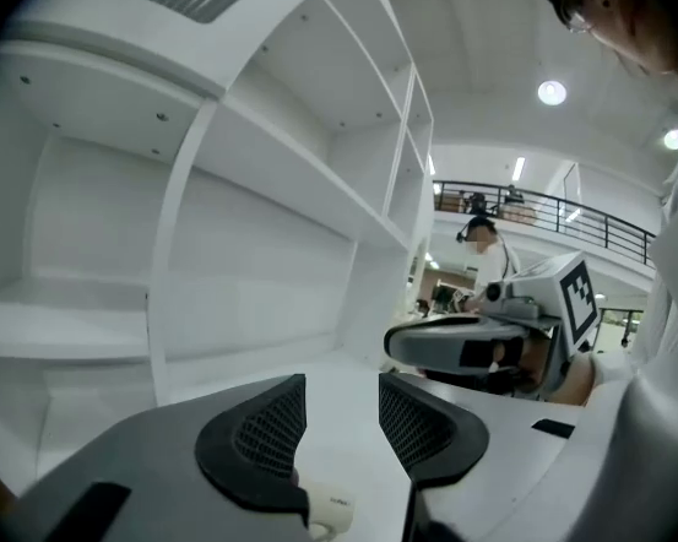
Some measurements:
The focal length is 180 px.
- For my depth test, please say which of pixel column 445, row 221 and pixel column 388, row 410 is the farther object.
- pixel column 445, row 221
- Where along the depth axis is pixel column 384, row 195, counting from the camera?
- around 45.9cm
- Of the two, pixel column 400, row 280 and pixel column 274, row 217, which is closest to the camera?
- pixel column 274, row 217
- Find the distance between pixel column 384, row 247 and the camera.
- around 74.6cm
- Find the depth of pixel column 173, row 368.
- around 30.8cm
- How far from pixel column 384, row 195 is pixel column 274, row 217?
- around 30.1cm
